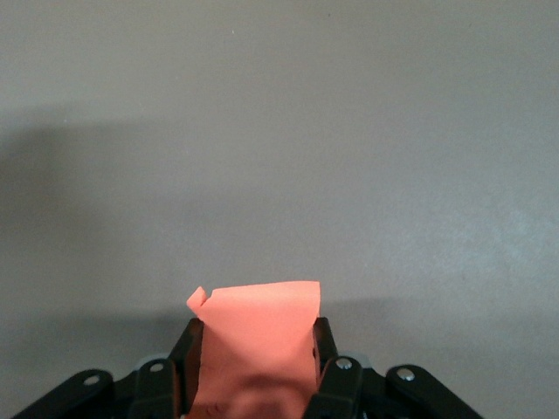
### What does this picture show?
A black robot gripper with a piece of thin orange-pink material between its fingers, in front of a plain grey surface.

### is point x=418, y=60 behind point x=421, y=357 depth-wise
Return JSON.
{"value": true}

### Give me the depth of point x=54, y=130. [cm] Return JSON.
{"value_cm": 29.6}

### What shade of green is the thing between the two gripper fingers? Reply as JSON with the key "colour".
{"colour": "not green; it is orange-pink"}

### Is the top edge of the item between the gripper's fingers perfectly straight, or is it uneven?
Its top edge is uneven, with a small pointed bit sticking up at the left corner.

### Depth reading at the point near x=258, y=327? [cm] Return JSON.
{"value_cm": 14.6}

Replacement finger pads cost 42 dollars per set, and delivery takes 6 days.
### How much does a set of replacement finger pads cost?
A set of replacement finger pads costs 42 dollars.

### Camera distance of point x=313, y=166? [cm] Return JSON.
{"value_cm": 25.3}

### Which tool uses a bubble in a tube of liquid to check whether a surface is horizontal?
A spirit level

